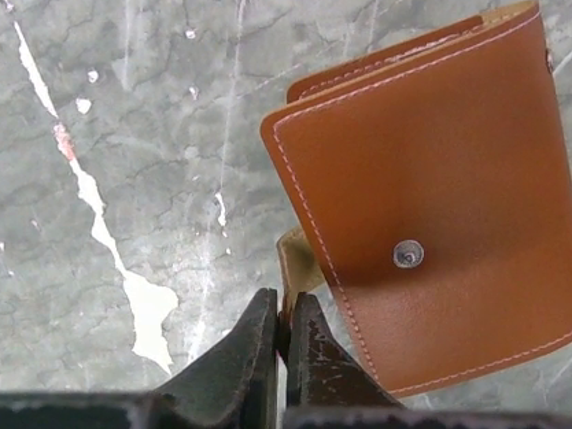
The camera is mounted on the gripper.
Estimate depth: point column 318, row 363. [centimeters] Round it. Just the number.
9
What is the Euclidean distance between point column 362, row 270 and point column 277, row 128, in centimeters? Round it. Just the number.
5
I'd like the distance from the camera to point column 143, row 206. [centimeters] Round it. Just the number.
16
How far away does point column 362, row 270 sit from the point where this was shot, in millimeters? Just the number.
153
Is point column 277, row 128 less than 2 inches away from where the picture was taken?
nope
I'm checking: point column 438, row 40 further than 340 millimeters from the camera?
nope
